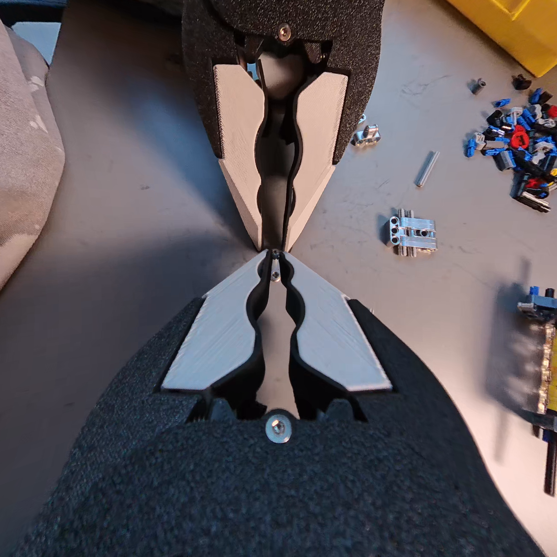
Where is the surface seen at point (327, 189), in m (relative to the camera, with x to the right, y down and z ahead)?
(0.041, -0.074, 0.194)

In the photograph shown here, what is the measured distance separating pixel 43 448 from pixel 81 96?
0.26 meters

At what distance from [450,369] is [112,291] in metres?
0.25

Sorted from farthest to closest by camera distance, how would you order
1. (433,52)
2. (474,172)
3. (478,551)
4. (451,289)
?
(433,52), (474,172), (451,289), (478,551)

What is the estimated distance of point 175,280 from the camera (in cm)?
16.8

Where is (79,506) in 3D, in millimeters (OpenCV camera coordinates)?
(-36, 42, 43)

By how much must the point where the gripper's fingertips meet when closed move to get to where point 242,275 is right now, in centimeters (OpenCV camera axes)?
(-1.7, 1.3, -4.1)

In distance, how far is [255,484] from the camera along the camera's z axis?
0.04m

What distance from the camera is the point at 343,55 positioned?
11.3 cm

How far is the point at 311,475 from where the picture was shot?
4.5 cm

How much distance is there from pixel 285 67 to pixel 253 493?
18.0cm

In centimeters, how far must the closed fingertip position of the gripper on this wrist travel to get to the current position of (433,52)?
27.8

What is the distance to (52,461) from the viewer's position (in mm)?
139

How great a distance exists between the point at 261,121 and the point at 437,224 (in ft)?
0.53

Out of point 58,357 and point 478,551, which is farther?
point 58,357

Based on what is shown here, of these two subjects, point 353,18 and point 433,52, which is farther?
point 433,52

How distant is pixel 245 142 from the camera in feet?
0.42

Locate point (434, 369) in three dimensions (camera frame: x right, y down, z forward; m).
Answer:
(0.112, 0.065, 0.168)

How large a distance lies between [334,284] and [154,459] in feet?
0.49

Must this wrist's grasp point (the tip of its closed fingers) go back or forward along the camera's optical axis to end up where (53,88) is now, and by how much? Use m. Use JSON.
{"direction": "forward", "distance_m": 0.042}

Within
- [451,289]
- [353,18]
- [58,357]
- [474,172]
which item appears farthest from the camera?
[474,172]

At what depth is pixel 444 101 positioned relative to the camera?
0.732 ft

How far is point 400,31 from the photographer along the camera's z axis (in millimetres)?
239

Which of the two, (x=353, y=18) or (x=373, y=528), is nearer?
(x=373, y=528)

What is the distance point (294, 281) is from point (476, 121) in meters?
0.26

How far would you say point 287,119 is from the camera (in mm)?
162

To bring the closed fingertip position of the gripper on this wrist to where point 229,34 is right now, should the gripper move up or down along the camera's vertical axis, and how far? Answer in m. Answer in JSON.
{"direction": "up", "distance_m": 0.098}
